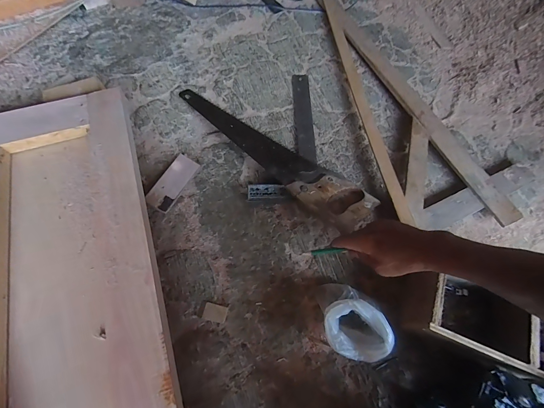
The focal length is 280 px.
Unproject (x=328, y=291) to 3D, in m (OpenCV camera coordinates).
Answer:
(0.102, 0.158, 0.496)

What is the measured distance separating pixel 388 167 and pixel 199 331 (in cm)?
49.2

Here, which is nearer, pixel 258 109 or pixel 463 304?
pixel 463 304

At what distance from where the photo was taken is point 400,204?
551 mm

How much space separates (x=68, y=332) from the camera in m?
0.43

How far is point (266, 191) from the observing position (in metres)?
0.59

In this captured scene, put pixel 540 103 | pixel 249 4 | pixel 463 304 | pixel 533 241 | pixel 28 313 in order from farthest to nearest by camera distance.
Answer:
pixel 249 4 > pixel 540 103 > pixel 533 241 > pixel 463 304 > pixel 28 313

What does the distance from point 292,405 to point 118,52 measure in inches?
35.28

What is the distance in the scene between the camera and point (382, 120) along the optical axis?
26.54 inches

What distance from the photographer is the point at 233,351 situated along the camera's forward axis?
0.49 m

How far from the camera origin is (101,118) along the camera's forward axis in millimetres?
533

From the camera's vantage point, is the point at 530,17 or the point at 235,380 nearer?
the point at 235,380

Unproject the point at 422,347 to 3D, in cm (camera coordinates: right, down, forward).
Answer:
(27.3, 26.0, 49.9)

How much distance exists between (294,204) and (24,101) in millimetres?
699

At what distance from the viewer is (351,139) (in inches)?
25.79

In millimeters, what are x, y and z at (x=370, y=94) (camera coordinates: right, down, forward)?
(249, -277, 700)

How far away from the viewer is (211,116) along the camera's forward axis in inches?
25.14

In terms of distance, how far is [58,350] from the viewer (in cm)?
42.3

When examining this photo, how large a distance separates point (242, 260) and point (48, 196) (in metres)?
0.38

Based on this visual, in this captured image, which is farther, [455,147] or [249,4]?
[249,4]

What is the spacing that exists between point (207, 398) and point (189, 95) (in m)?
0.63

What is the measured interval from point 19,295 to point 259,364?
1.346 ft

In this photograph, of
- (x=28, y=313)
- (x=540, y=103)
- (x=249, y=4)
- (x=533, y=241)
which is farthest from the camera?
(x=249, y=4)
